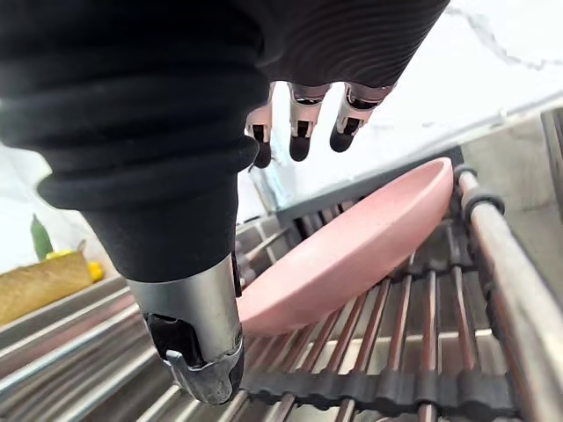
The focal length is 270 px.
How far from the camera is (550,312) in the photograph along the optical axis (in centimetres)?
8.8

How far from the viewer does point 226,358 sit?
0.07 m

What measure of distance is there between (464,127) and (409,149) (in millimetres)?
75

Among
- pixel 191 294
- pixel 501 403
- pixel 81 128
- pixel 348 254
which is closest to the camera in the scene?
pixel 81 128

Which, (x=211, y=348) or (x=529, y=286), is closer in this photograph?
(x=211, y=348)

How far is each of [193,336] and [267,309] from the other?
74 mm

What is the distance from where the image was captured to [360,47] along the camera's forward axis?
0.06m

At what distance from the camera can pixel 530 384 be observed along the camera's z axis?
3.04 inches

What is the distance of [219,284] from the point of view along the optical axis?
65 millimetres

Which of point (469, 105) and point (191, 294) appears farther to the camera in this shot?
point (469, 105)

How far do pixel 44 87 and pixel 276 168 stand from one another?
525 mm

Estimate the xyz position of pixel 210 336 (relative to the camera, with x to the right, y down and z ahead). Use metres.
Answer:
(-0.016, 0.029, 0.067)

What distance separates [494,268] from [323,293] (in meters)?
0.07

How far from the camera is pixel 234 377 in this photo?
0.08 meters

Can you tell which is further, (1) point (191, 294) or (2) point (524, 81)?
(2) point (524, 81)

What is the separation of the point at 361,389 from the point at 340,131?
0.13m

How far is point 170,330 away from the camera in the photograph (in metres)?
0.06

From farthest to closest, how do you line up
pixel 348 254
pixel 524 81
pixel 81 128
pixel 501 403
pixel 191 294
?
1. pixel 524 81
2. pixel 348 254
3. pixel 501 403
4. pixel 191 294
5. pixel 81 128

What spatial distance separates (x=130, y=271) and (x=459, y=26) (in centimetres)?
49.6

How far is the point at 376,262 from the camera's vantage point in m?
0.13

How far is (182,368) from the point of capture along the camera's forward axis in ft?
0.23

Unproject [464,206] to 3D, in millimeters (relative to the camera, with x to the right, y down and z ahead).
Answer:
(113, -9, 157)

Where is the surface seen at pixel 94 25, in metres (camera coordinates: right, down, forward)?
(-0.023, -0.025, 0.034)
